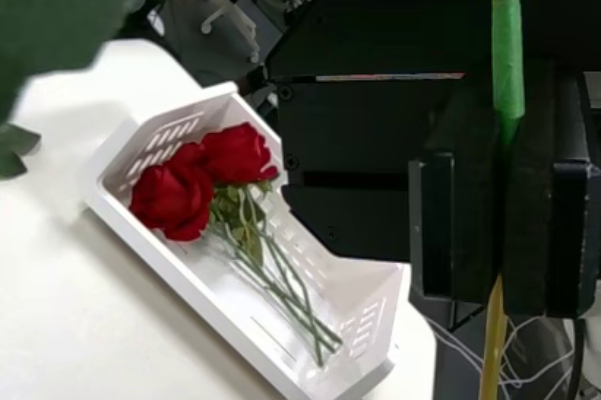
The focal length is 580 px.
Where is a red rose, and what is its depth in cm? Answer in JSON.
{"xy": [242, 154], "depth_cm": 65.7}
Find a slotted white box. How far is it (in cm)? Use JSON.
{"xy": [364, 305], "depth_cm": 78.1}
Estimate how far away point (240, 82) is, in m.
1.239
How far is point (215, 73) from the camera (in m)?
3.128
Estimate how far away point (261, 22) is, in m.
4.264
